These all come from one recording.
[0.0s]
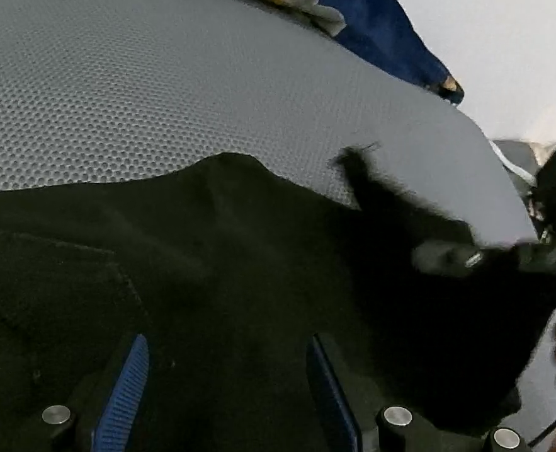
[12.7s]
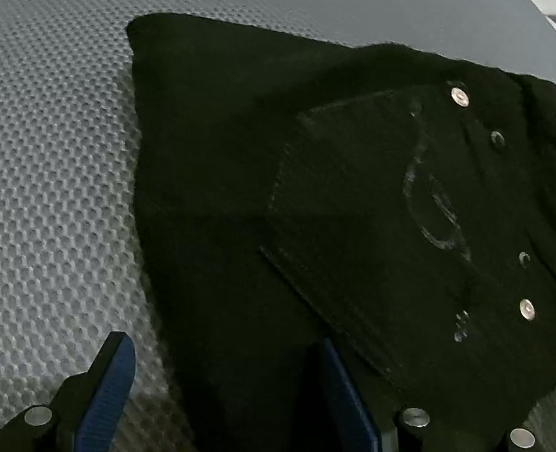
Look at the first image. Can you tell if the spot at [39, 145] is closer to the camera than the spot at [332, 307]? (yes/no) Yes.
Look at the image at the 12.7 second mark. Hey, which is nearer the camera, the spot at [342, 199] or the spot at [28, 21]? The spot at [342, 199].
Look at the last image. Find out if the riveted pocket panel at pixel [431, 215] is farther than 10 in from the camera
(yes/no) No.
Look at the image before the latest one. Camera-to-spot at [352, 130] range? 16.1 in.
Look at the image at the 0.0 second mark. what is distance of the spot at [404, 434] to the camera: 2.8 in.
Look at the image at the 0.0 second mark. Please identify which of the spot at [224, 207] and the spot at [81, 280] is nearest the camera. The spot at [81, 280].
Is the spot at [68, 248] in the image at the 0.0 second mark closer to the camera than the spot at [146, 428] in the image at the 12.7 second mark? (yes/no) No.
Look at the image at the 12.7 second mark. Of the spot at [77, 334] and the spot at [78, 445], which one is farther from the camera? The spot at [77, 334].
